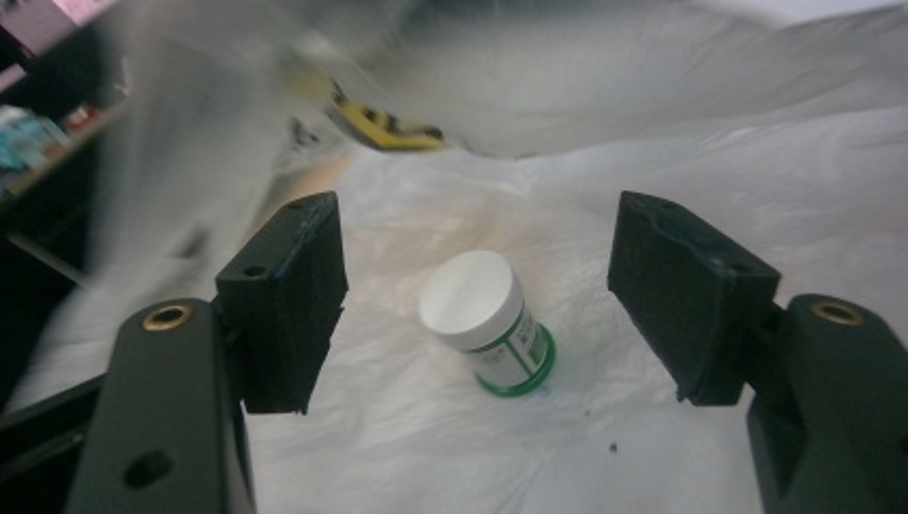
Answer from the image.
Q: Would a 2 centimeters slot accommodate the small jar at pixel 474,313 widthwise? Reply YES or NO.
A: NO
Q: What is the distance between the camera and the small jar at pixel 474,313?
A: Estimated at 17 centimeters.
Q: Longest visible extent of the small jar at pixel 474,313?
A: Maybe 6 centimeters.
